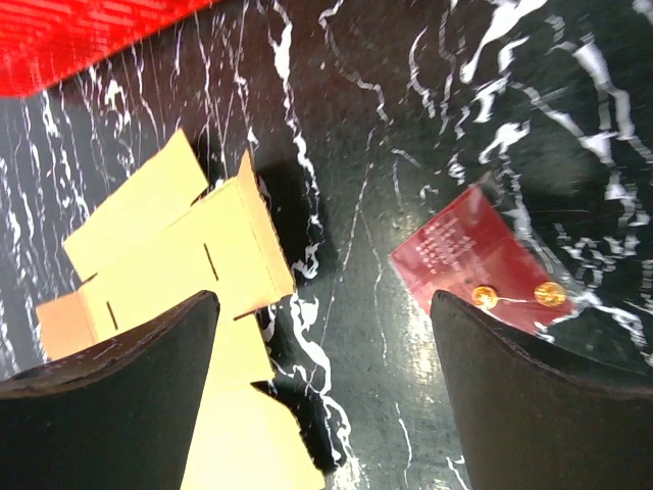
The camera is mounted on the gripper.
Would the cardboard located at (x=146, y=255) mostly fit inside a crop of the image's left half?
A) yes
B) no
-> A
If the wrist camera were remounted upside down, on which side of the small red packet located at (x=465, y=252) would the gripper show up in its photos, right or left?
A) left
B) right
-> B
